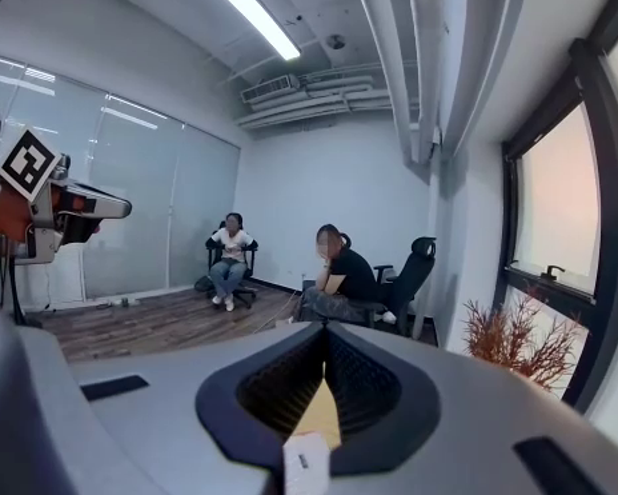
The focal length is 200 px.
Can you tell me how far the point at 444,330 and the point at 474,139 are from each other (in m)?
1.591

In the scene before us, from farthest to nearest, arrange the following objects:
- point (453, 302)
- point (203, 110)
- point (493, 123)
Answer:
point (203, 110)
point (453, 302)
point (493, 123)

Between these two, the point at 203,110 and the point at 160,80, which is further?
the point at 203,110

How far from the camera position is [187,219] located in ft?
9.001

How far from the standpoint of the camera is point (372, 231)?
2.573 metres

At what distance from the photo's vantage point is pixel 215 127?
278.0 centimetres

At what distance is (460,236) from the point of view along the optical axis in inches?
52.75

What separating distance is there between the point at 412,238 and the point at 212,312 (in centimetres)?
259.4

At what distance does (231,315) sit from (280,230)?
146.8 cm

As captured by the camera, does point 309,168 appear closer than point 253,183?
Yes

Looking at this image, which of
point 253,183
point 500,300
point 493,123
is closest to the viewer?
point 493,123

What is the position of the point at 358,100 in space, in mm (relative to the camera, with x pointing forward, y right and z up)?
(2178, 629, 1911)

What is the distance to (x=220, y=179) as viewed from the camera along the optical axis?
10.234 ft

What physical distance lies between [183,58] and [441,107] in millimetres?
3456

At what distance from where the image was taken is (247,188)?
134.79 inches

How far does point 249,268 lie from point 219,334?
1115 millimetres

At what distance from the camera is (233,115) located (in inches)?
118.08

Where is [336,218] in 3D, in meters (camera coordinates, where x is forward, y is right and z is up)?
(2.776, 0.380, 0.408)

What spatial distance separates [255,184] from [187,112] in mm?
1563

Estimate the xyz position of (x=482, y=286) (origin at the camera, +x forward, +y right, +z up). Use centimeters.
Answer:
(111.2, 118.8, -30.2)

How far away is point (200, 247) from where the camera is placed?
3011 millimetres

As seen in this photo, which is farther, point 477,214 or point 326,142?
point 326,142

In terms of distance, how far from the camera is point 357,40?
1.612 m
